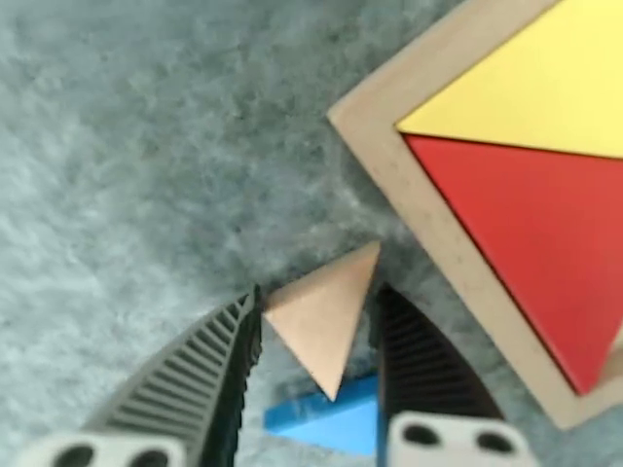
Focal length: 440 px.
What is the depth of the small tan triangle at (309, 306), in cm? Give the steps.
True size ≈ 2.2 cm
Opposite edges: (270, 295), (358, 321)
Size in pixels = √((358 - 270)² + (321 - 295)²) = 92 px
Depth = focal length × true size / size in pixels = 440 × 2.2 / 92 = 10.5 cm
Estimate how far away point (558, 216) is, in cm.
9.0
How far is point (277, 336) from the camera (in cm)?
11.4
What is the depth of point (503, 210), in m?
0.090
